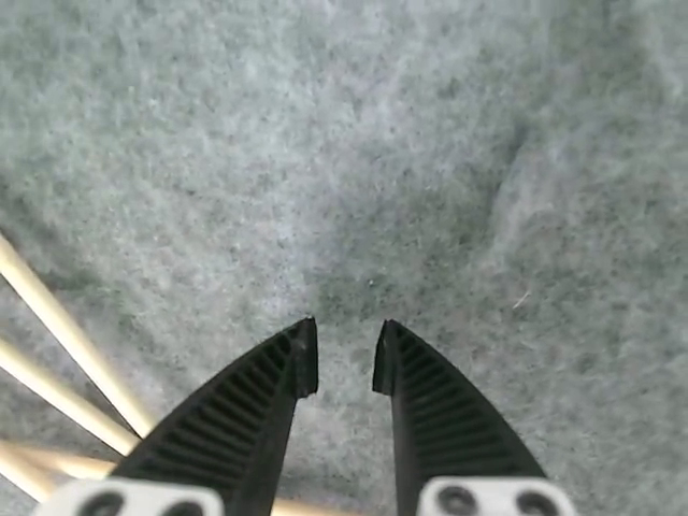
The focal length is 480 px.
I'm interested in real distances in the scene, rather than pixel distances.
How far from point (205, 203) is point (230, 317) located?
0.03 meters

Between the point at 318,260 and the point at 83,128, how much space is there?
70 mm

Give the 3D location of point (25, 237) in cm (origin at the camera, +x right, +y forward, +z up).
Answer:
(-9.0, 13.2, 0.6)

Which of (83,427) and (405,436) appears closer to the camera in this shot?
(405,436)

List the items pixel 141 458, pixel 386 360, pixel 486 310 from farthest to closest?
pixel 486 310 → pixel 386 360 → pixel 141 458

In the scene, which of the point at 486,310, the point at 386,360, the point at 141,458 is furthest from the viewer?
the point at 486,310

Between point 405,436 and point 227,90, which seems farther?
point 227,90

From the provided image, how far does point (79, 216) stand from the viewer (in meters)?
0.13

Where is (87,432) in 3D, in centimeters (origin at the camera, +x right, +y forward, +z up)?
(-7.7, 14.1, -5.1)

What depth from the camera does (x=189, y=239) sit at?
13.1cm

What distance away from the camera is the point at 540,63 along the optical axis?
121 mm

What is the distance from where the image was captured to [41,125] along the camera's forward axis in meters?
0.13

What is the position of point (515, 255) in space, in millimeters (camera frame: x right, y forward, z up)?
(43, 129, 1)

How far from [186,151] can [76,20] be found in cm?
4.1

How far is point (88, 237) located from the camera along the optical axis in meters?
0.13

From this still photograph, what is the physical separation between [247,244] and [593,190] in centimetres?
9.2

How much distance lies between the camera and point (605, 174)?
4.91 inches

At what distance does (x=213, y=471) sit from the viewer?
0.08m

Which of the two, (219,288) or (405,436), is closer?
(405,436)

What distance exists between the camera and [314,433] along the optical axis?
5.49 inches

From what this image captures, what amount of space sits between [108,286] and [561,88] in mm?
130

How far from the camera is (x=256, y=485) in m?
0.08
